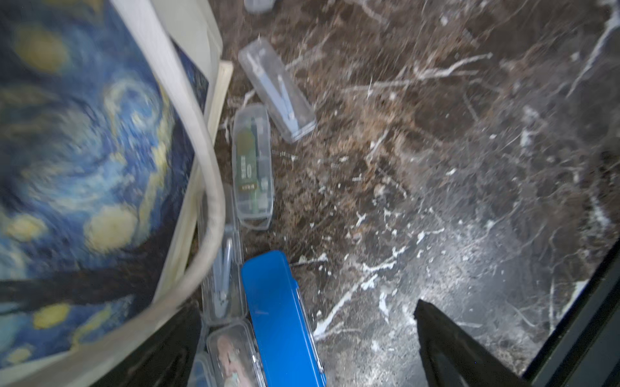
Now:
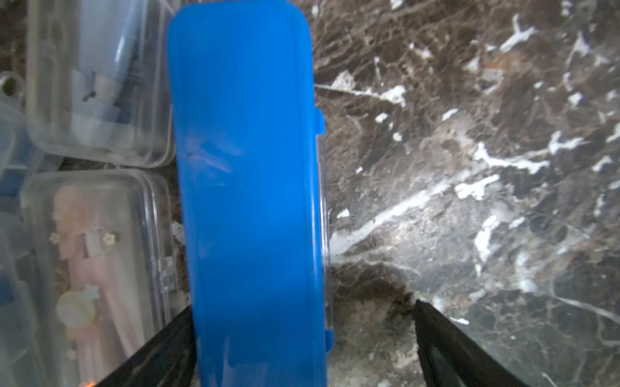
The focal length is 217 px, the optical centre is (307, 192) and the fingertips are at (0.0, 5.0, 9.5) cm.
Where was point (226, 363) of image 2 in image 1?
out of view
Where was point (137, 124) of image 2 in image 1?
[234, 303]
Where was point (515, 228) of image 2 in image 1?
[395, 294]
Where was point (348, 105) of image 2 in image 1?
[306, 267]
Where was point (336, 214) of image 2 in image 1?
[315, 314]
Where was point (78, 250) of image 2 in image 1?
[227, 360]
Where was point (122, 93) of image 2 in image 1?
[228, 294]
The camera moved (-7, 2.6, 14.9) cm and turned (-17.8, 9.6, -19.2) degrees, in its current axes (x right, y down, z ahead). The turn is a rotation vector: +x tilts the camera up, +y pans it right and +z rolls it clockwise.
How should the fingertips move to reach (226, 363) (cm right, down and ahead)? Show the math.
Match in image 1: out of view, so can't triangulate
Depth ≈ 7.9 cm
Right of the camera ≈ -2.9 cm
Down from the camera ≈ 5.8 cm
From the fingertips = (right, down, depth) - fingertips = (-2.9, 5.8, 7.9) - (0.0, 5.0, 9.5) = (-2.9, 0.8, -1.6) cm
Between the fingers? maybe
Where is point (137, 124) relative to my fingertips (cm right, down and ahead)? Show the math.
Match in image 1: (234, 303)
Lens distortion: small, but non-square pixels can throw off triangulation
Depth ≈ 8.3 cm
Right of the camera ≈ -6.5 cm
Down from the camera ≈ -2.4 cm
From the fingertips = (right, down, depth) - fingertips = (-6.5, -2.4, 8.3) - (0.0, 5.0, 9.5) = (-6.5, -7.4, -1.2) cm
Between the fingers? no
